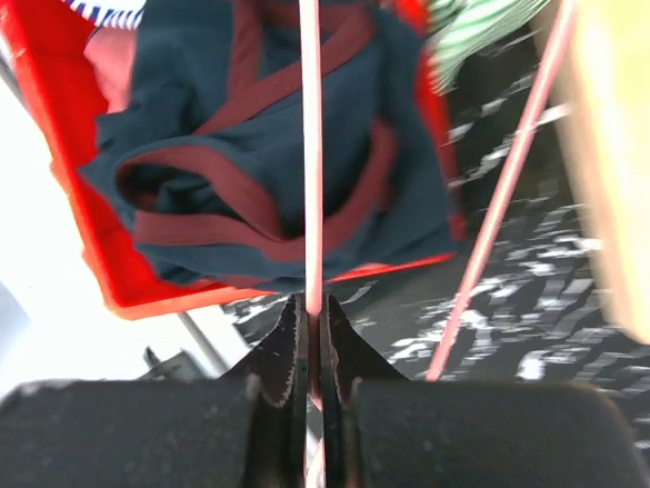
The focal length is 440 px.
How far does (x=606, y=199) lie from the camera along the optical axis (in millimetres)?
344

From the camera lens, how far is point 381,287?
0.419m

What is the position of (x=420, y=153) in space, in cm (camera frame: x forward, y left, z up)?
(26.3, -5.8, 5.4)

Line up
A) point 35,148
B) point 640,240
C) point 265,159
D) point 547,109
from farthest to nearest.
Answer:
point 35,148 → point 547,109 → point 640,240 → point 265,159

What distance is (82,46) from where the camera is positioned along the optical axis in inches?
14.47

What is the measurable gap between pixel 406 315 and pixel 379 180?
0.218m

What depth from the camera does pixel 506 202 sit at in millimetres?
389

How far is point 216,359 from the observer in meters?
0.451

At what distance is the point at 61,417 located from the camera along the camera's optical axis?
0.104ft

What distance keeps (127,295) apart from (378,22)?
287 millimetres

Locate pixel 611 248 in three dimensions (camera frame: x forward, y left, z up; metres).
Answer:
(0.362, -0.239, -0.004)

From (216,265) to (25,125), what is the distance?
292 millimetres

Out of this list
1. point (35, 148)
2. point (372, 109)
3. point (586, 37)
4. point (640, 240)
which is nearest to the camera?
point (372, 109)

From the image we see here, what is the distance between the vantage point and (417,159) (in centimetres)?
26.3

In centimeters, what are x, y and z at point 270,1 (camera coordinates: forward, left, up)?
(26.0, 3.3, 14.6)

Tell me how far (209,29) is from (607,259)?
0.362 meters

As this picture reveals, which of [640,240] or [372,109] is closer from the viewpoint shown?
[372,109]

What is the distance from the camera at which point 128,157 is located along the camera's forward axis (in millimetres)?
237

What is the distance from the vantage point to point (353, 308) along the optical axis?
426 millimetres

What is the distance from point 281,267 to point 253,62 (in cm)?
11.7

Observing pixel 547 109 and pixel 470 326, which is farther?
pixel 470 326

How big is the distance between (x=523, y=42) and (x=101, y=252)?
0.389 meters

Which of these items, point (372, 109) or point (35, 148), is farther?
point (35, 148)
